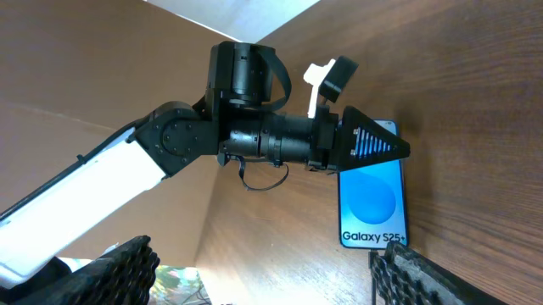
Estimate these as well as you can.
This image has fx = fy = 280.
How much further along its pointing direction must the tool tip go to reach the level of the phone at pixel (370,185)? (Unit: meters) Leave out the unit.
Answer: 0.202
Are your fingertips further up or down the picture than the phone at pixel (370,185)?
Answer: down
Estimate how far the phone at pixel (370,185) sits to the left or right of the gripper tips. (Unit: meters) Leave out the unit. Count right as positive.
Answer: 0.116
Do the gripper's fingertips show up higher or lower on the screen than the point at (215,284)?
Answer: higher
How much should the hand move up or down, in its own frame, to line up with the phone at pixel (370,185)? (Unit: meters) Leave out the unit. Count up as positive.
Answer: -0.096
